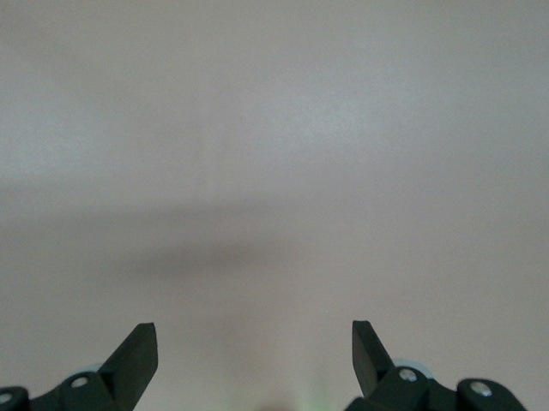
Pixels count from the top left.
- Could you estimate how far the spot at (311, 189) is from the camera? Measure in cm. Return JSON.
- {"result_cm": 63.1}
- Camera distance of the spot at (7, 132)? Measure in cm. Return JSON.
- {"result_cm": 61.9}
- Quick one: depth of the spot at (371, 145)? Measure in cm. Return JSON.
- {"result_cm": 61.6}
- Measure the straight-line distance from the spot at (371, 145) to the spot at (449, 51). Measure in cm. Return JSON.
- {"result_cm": 21.3}
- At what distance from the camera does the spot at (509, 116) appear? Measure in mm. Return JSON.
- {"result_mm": 604}
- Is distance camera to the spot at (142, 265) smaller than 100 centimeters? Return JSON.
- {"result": true}
